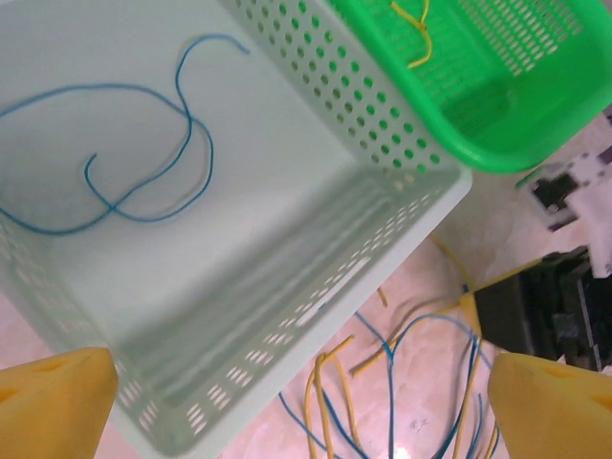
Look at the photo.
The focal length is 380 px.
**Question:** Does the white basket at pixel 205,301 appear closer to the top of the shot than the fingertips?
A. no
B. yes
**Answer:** B

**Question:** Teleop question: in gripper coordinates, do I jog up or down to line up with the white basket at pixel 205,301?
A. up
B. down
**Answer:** B

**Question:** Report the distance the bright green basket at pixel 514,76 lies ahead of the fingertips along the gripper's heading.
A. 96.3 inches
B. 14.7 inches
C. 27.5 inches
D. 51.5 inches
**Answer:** B

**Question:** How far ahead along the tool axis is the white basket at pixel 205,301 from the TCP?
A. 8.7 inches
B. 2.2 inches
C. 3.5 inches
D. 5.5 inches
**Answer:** D

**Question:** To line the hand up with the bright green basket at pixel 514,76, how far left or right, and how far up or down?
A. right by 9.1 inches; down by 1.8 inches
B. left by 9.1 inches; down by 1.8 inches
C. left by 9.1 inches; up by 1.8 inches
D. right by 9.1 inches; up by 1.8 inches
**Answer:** D

